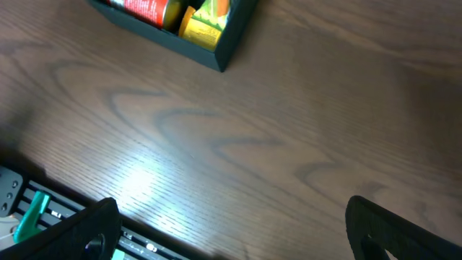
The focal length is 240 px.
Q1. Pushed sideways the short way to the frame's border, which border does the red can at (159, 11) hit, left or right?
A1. Left

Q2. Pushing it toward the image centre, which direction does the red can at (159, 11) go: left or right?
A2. Right

